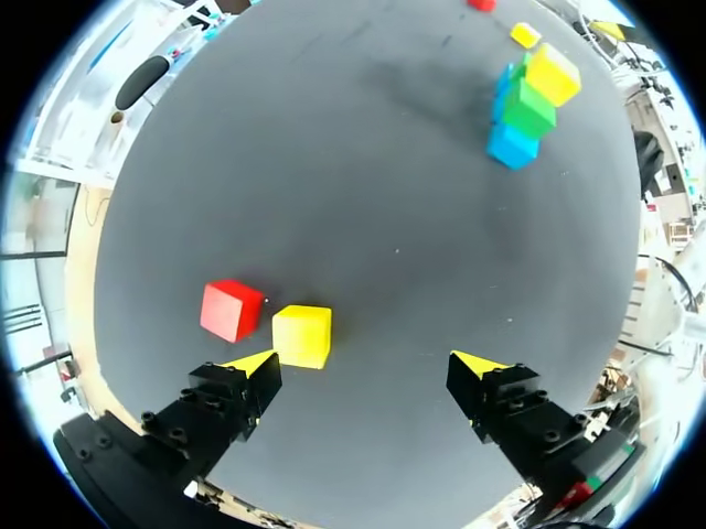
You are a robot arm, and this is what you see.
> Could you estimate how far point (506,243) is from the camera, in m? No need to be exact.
About 0.15 m
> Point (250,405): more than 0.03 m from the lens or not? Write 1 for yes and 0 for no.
1
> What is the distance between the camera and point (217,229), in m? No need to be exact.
About 0.15 m
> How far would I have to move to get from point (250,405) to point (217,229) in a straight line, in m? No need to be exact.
About 0.13 m
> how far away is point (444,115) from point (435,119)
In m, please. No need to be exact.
About 0.01 m
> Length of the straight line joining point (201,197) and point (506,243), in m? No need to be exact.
About 0.24 m
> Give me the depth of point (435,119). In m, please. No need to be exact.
About 0.15 m
